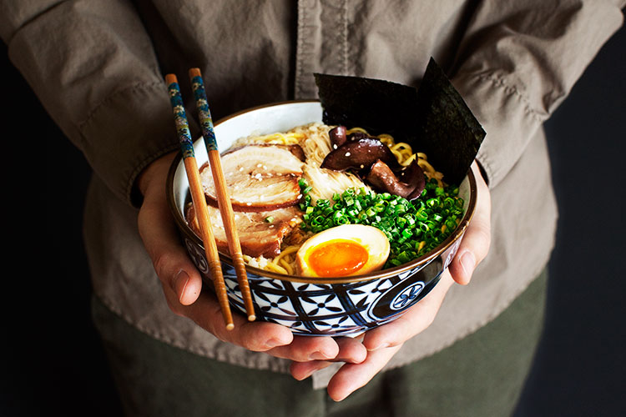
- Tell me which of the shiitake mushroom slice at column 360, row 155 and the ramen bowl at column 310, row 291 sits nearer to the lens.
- The ramen bowl
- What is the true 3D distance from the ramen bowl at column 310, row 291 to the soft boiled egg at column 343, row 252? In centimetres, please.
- 5.0 cm
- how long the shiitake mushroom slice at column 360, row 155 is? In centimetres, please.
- 4.7 cm
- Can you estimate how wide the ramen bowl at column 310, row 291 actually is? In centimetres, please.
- 16.2 cm
